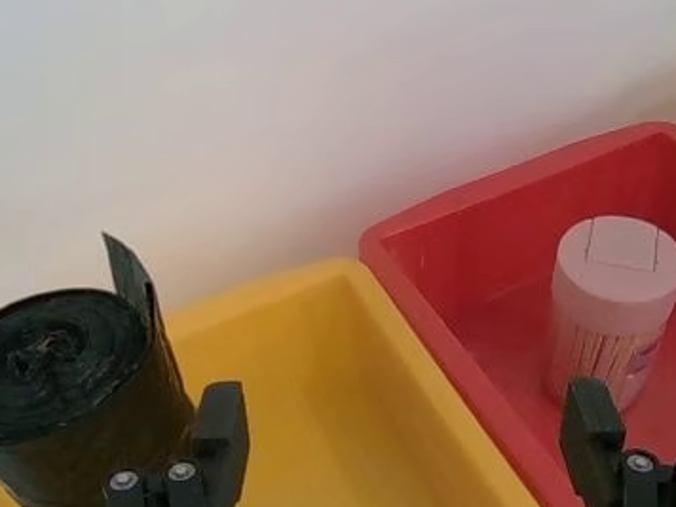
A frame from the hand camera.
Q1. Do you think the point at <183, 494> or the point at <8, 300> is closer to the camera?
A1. The point at <183, 494>, by the look of it.

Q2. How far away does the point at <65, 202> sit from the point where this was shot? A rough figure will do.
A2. About 12 inches from the camera.

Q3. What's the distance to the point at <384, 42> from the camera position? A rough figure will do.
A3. Its depth is about 13 inches.

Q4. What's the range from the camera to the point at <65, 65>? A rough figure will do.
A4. It's 11 inches away.

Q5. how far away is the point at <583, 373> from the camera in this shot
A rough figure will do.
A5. It's about 12 inches away.

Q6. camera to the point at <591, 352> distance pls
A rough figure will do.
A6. That's 12 inches.

